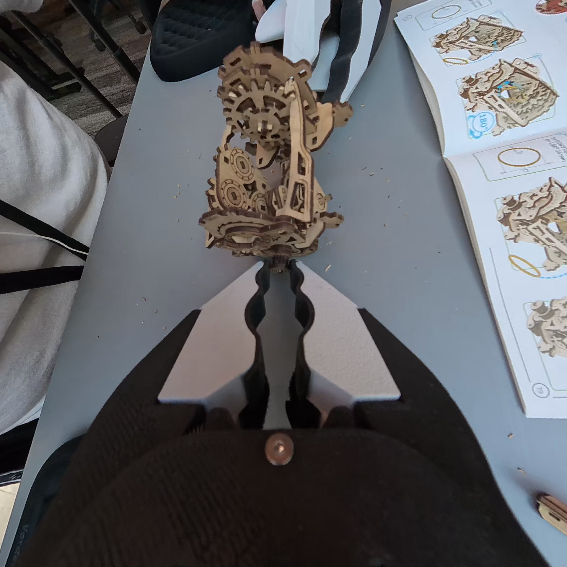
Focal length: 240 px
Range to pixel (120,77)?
171.9 centimetres
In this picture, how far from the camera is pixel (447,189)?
15.1 centimetres
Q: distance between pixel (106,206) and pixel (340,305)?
26.3 centimetres
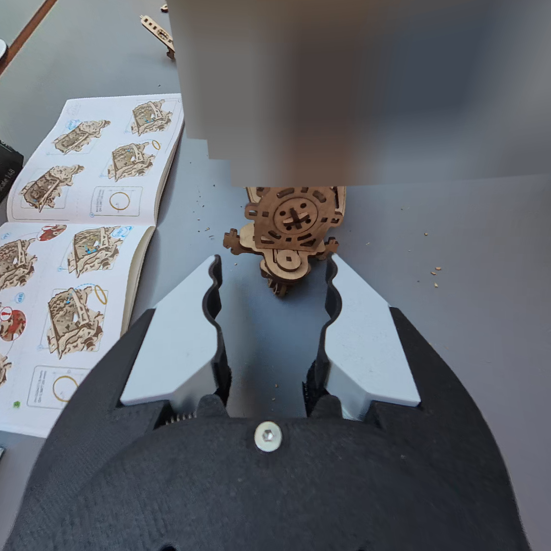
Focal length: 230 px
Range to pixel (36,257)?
17.7 centimetres
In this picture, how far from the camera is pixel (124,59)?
26.3 centimetres
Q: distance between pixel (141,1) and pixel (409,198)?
42.0 centimetres
